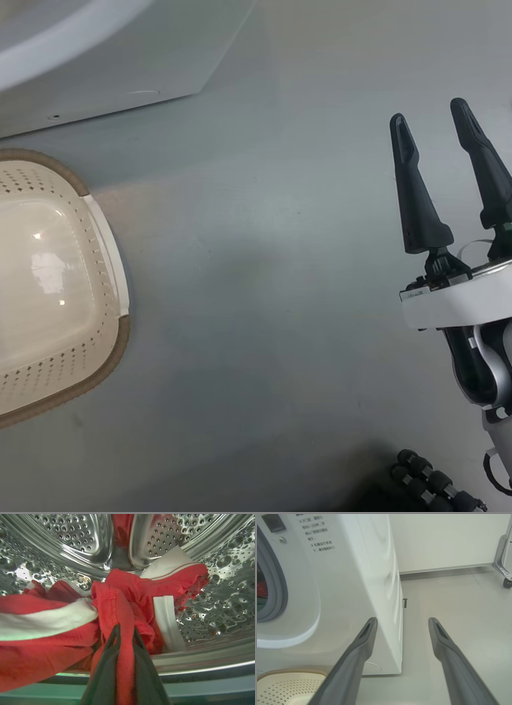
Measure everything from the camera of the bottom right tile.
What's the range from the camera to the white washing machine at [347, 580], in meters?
0.181 meters

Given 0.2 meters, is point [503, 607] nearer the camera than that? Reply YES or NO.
NO

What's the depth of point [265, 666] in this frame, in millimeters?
432 millimeters

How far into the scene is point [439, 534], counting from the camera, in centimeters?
62.0 centimeters

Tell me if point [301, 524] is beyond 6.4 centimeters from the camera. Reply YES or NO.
YES

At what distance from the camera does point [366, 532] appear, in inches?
7.9 inches

